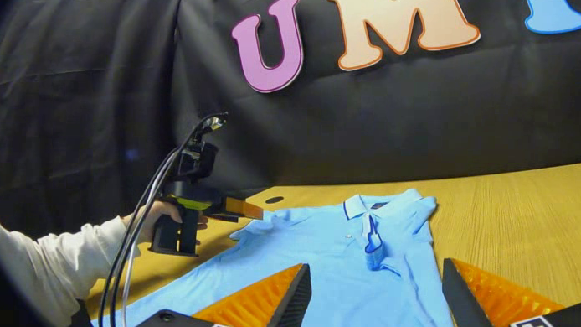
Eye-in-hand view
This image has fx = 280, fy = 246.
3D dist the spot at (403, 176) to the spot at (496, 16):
52.4 centimetres
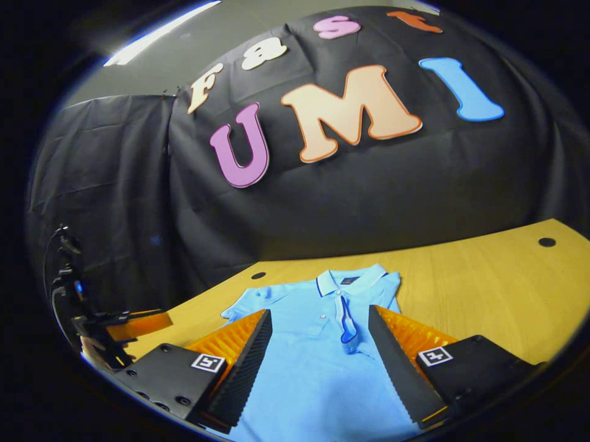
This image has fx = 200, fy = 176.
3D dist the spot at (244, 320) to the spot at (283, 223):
54.0 centimetres
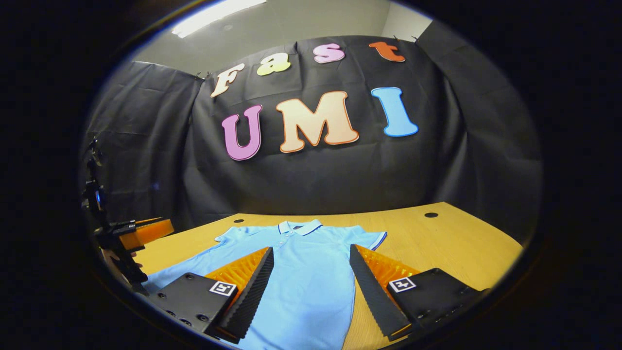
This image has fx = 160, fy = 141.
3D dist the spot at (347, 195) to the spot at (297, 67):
84.0 centimetres
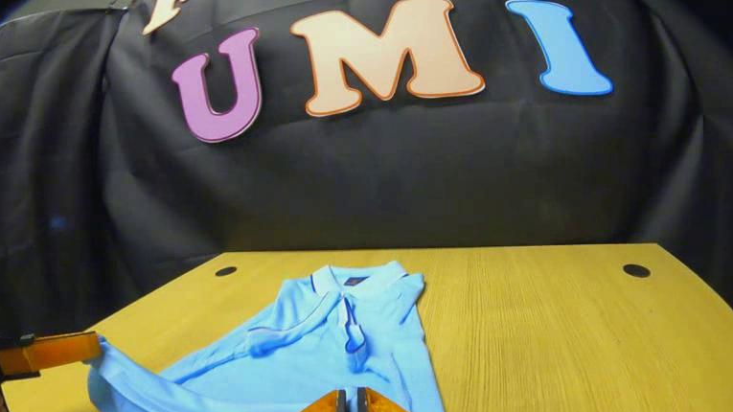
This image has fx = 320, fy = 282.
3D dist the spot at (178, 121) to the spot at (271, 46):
32.3 centimetres
